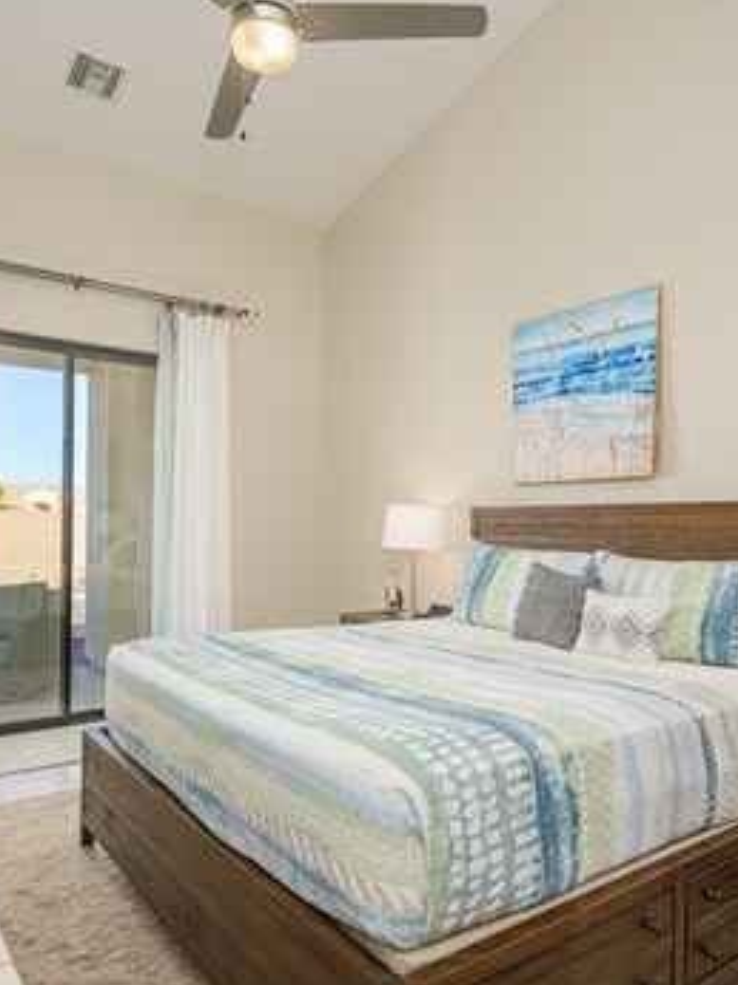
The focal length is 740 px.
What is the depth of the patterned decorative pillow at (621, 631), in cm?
272.1
